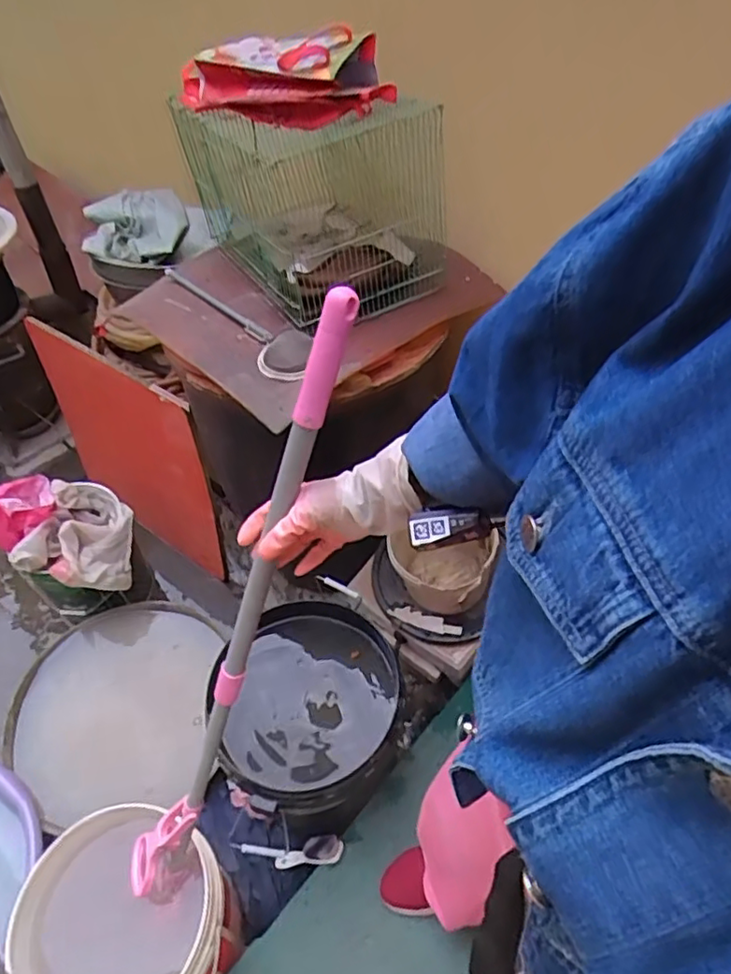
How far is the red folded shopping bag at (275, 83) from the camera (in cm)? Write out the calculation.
Edge pixels: (181, 98), (378, 71)
Real size ~ 35.4 cm
Apparent size = sqrt((378 - 181)**2 + (98 - 71)**2) = 199 px
Focal length ~ 620 px
Depth = focal length * real size / apparent size = 620 * 35.4 / 199 = 110.3 cm
